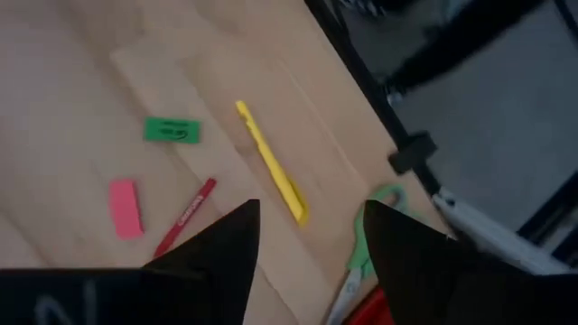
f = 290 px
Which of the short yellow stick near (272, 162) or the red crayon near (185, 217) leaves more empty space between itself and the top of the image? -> the red crayon
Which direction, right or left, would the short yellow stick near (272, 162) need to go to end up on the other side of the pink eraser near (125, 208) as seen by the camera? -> left
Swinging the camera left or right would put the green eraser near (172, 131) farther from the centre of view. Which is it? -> right
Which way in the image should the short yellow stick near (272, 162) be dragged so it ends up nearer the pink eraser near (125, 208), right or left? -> left
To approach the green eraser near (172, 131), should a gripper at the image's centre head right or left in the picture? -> left
